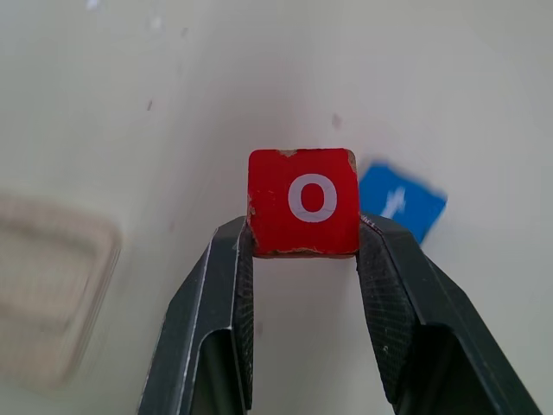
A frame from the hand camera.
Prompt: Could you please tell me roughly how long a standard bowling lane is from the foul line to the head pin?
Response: About 18 metres (60 feet).

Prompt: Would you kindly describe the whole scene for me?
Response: Two dark gripper fingers come up from the bottom of the view and hold a worn red block with a white round character on its face. Behind it, a blurry blue block with a white mark rests on a pale surface. Part of a beige, tray-like object shows at the left edge.

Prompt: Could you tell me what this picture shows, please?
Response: It shows a gripper holding a red block with a white ring-shaped character, with a blue block and part of a beige, tray-like object on the light surface behind it.

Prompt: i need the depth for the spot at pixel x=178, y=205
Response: 14.1 cm

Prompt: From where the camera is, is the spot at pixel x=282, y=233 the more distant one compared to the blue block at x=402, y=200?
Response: nope

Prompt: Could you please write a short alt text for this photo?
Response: A dark two-fingered gripper holds a red block marked with a white O above a pale surface.

